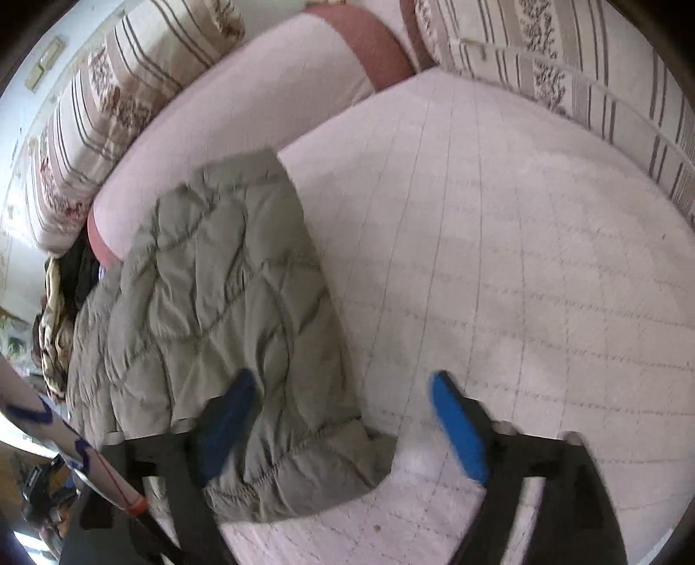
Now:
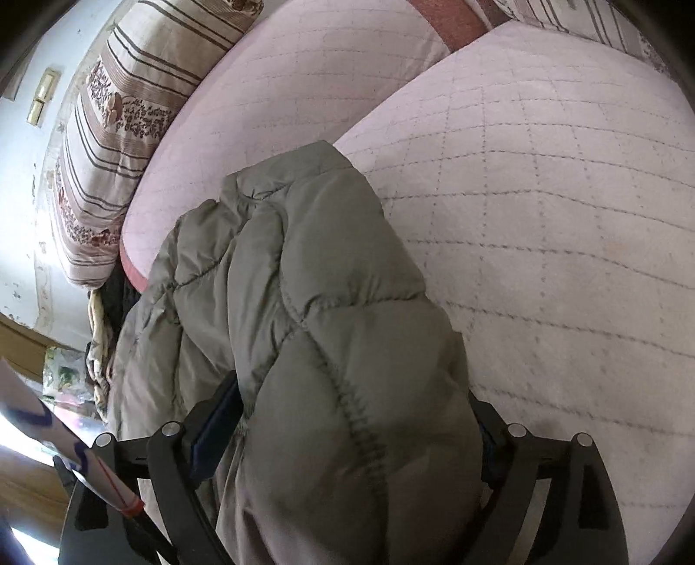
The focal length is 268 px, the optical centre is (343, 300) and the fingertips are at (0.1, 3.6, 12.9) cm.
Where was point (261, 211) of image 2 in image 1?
[227, 203]
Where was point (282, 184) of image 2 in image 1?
[240, 184]
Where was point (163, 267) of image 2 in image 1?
[148, 235]
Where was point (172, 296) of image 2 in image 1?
[155, 257]
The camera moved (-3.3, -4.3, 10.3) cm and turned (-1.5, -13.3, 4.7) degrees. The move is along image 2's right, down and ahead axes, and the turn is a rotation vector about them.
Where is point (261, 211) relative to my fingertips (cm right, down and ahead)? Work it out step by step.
In image 1: (227, 203)
Lens distortion: too large to triangulate
Depth by eye ~ 11.9 cm
Right of the camera ~ -3.9 cm
Down from the camera ~ -4.2 cm
Offset = (right, down, depth) - fingertips = (-3.9, -4.2, 11.9) - (0.1, 3.6, 12.9) = (-4.0, -7.8, -1.0) cm
Is that point where the fingertips would close? no
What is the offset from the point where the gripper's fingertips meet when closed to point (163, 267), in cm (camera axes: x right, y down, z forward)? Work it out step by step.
In image 1: (148, 235)
Lens distortion: too large to triangulate
Depth by eye ~ 14.7 cm
Right of the camera ~ -11.9 cm
Down from the camera ~ -2.1 cm
Offset = (right, down, depth) - fingertips = (-11.9, -2.1, 14.7) - (0.1, 3.6, 12.9) = (-12.0, -5.7, 1.8) cm
Is that point where the fingertips would close? no
